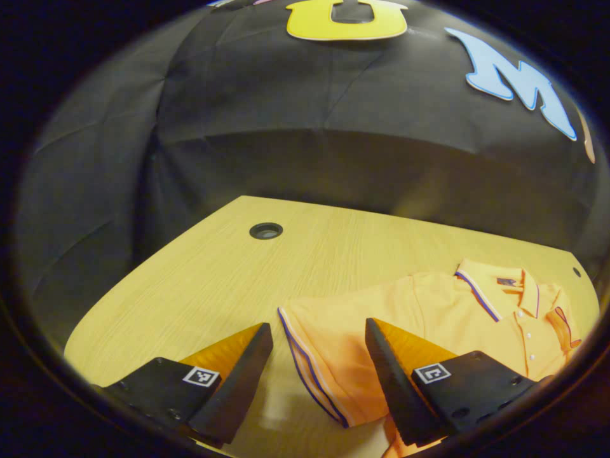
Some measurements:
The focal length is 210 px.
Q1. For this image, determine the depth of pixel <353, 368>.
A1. 0.128 m.

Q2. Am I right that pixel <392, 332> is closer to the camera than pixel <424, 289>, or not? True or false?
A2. True.

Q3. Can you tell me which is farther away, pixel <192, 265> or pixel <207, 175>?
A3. Pixel <207, 175>.

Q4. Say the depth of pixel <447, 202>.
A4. 0.359 m.

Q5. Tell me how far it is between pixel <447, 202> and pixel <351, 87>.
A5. 0.344 m.

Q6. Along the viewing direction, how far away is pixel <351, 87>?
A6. 0.311 m.

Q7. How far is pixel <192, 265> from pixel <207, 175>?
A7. 0.387 m.

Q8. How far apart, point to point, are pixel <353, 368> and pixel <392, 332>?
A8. 0.058 m.

